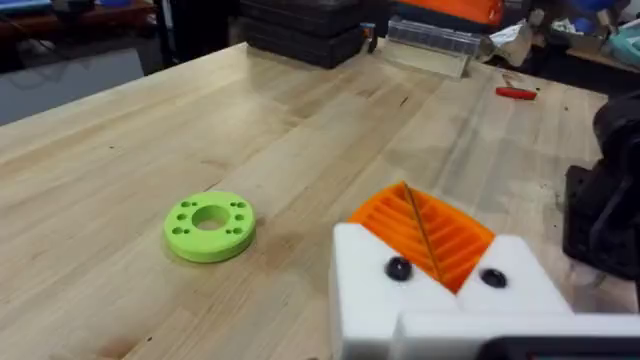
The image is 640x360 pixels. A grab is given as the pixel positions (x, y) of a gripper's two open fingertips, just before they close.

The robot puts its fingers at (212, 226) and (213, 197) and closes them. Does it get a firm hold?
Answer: Yes

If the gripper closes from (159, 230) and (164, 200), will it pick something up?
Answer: No

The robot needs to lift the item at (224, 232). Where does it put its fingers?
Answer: [[213, 229], [263, 221]]

